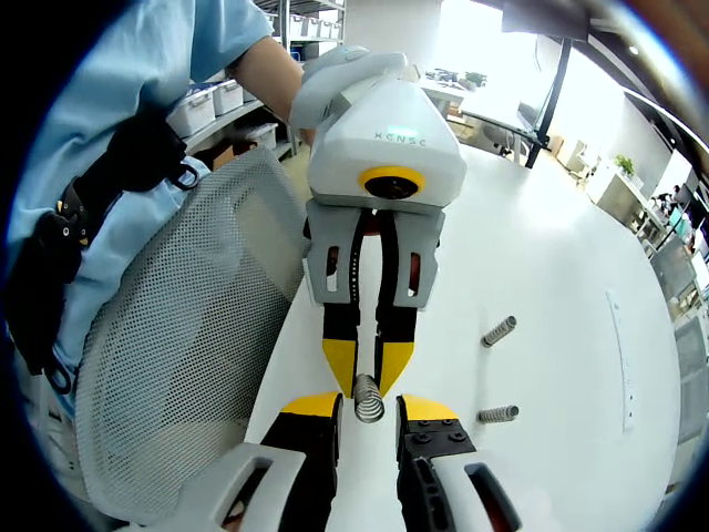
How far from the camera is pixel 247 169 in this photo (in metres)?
0.223

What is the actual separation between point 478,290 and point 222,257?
0.316 m

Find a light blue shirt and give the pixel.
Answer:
[145, 100]

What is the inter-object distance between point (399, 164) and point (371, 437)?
221 mm

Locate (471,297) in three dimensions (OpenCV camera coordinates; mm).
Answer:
(137, 20, 280)

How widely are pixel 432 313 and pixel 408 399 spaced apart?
0.177m

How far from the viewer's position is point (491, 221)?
14.58 inches

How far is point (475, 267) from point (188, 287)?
1.167 feet

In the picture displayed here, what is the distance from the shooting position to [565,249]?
35.0 centimetres

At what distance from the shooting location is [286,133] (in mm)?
1873

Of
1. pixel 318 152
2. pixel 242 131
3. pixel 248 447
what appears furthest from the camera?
pixel 242 131

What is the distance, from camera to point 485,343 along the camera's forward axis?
0.793 feet

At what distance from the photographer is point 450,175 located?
80mm

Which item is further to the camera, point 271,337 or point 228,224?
point 271,337

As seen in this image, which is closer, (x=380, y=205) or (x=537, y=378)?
(x=380, y=205)

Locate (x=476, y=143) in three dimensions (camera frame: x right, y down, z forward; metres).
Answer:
(1.366, -1.694, 2.268)

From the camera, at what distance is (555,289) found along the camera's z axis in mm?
293

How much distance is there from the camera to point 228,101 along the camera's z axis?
1.017 metres
